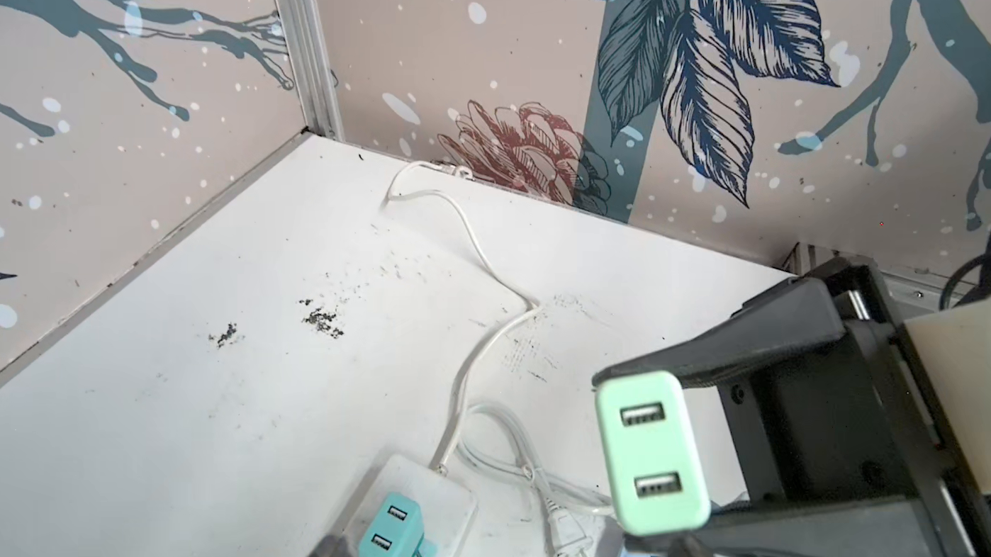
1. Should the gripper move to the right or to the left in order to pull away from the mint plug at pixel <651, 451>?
left
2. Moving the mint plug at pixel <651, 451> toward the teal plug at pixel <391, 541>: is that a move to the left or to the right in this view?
left
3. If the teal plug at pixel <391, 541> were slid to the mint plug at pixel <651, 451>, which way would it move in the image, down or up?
up
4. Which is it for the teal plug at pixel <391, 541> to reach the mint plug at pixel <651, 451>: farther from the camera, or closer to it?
closer
